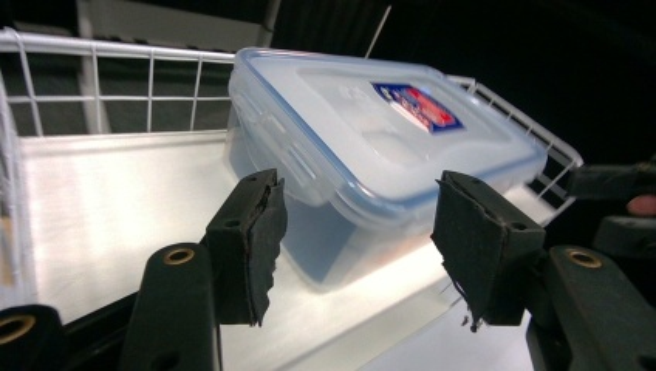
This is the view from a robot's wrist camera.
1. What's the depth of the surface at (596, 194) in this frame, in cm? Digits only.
25.1
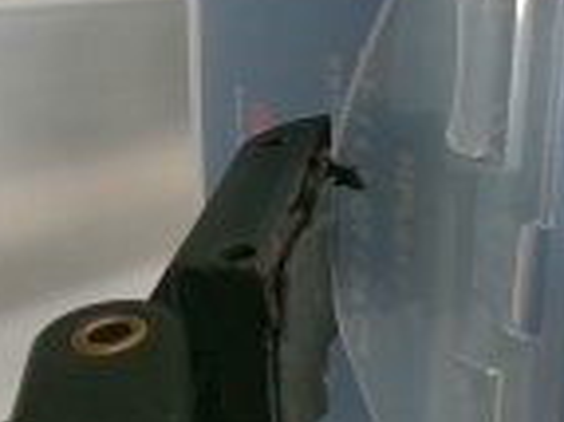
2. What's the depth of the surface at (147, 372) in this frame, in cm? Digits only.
6.9
